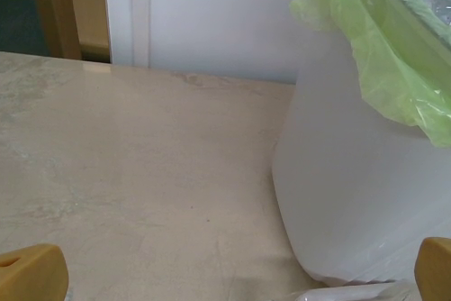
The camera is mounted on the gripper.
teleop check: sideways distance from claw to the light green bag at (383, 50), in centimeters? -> It's 7.3 cm to the right.
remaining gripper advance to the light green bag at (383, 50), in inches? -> That'd be 4.2 in.
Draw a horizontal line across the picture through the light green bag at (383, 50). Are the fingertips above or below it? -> In the picture, the fingertips are below the light green bag at (383, 50).
